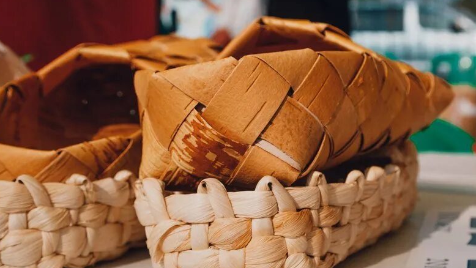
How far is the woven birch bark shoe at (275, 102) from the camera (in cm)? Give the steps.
Edge pixels: (139, 176), (412, 66)
Actual size across the line of sight ≈ 21.1 cm
Size in the image = √((412 − 139)² + (176 − 66)²) = 294 px
Focal length ≈ 630 px
Distance from the camera = focal length × actual size / size in the image = 630 × 21.1 / 294 = 45.2 cm
